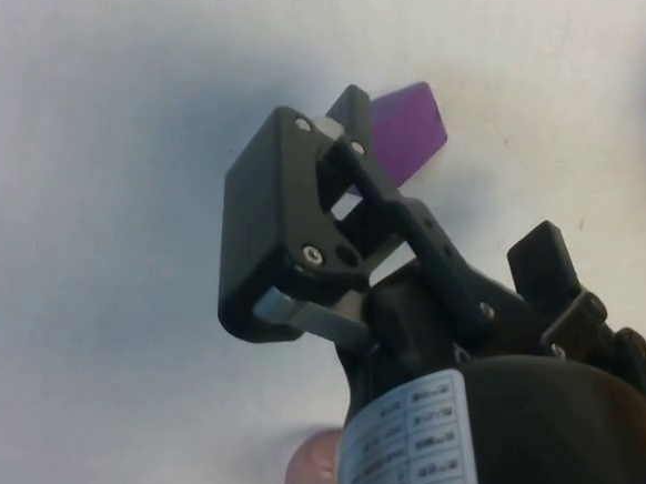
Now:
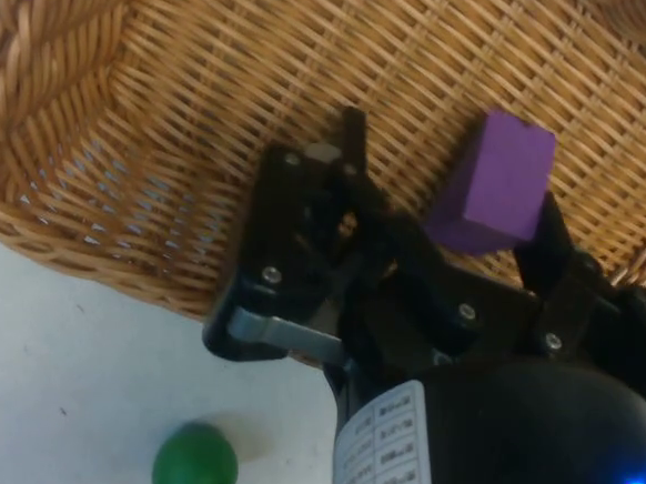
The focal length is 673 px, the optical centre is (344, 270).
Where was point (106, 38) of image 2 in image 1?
out of view
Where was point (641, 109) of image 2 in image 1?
out of view
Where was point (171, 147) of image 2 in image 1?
out of view
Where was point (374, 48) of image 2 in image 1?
out of view
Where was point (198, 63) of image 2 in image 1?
out of view
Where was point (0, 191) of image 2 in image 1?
out of view
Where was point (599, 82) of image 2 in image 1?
out of view
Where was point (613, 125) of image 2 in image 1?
out of view
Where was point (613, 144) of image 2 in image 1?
out of view
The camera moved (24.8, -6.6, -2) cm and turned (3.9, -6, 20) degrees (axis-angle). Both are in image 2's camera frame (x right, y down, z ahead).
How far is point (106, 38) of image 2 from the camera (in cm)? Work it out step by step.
Match in image 1: out of view, so can't triangulate
Depth by eye: about 23.0 cm
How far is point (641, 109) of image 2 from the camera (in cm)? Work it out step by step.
Match in image 1: out of view, so can't triangulate
Depth by eye: about 28.3 cm
